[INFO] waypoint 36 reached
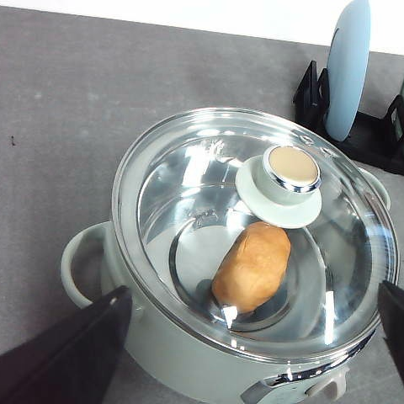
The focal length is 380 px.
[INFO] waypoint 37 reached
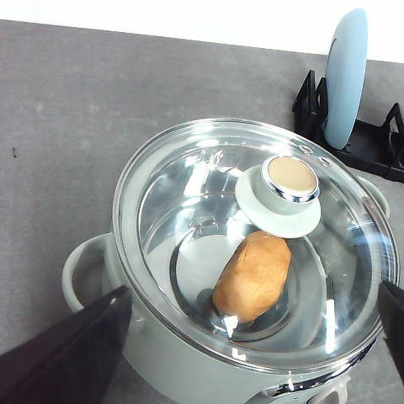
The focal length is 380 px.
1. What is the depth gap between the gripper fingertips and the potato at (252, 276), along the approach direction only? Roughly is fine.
178 millimetres.
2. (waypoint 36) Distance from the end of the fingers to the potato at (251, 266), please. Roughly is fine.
203 millimetres.
